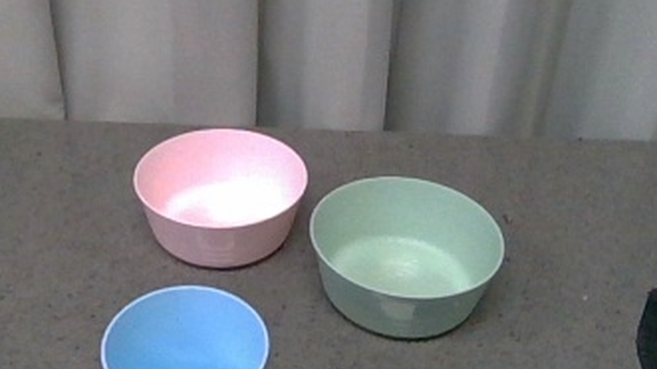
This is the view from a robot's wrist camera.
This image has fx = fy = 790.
- forward distance from the jaw tips along the gripper's axis to the blue cup @ (x=185, y=350) (centimetres): 22.5
- in-plane offset from the gripper's centerline to the blue cup @ (x=185, y=350) (centimetres): 3.4 to the left, then 23.6 down
